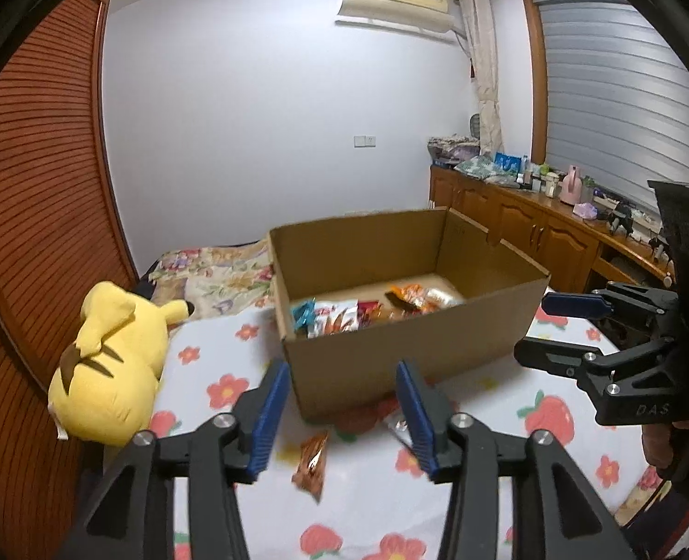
### How far is the point at (436, 491) from where the picture was taken?
19.3 centimetres.

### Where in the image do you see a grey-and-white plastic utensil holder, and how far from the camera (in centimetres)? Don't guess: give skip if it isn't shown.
skip

### Find the yellow plush toy. Give the pixel, then the depth in centimetres. Don't guess: give skip if it isn't shown.
(111, 356), 40.5 centimetres

### Tell me whether the point at (251, 458) is closer to the camera than the point at (440, 237). Write 1 for yes and 0 for no.
1

### Where in the image do you see a small orange packet, and how far from the camera (in centimetres)? Don't guess: give skip if it isn't shown.
(312, 462), 20.7 centimetres

